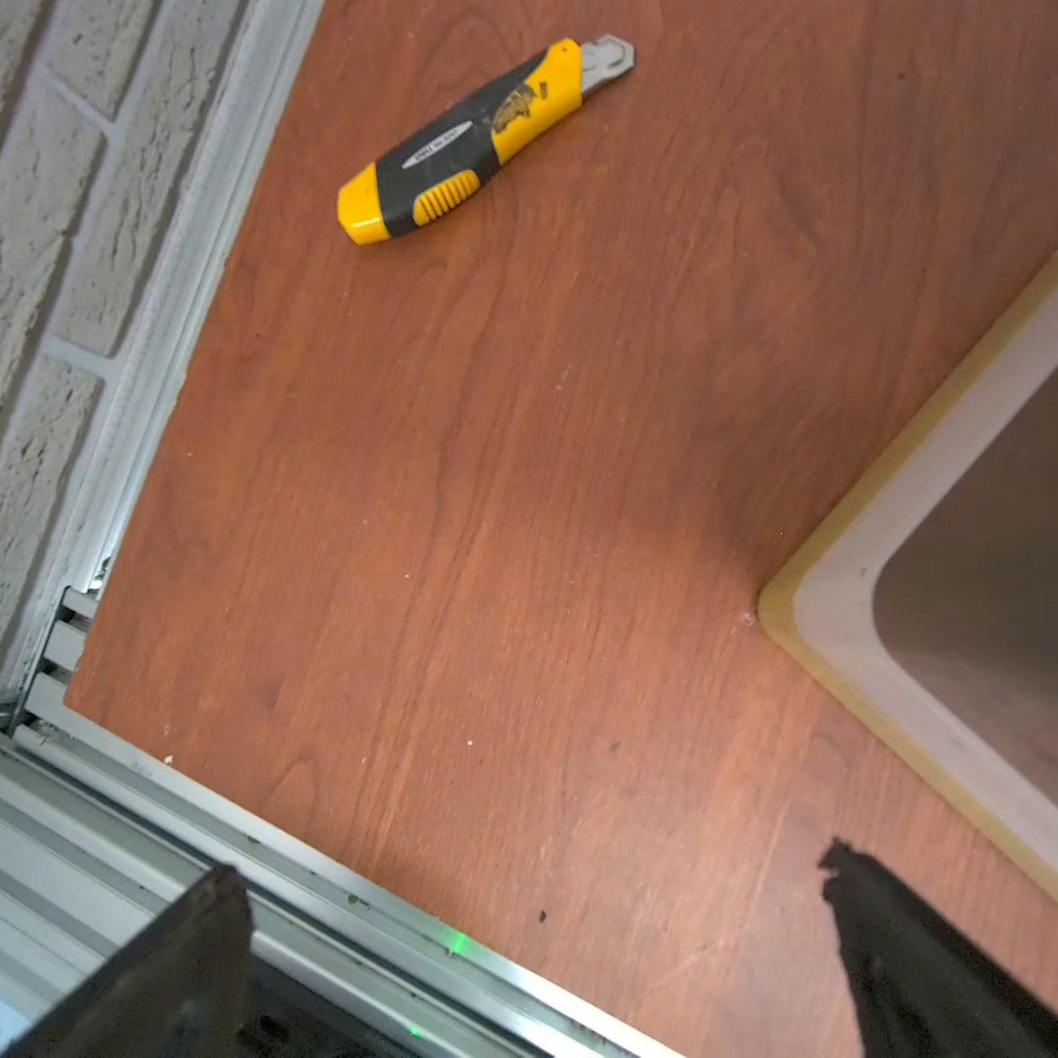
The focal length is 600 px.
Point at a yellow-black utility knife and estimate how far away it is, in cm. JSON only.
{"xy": [443, 164], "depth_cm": 28.6}
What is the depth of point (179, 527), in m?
0.319
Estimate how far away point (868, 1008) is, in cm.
8.4
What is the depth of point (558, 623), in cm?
27.7
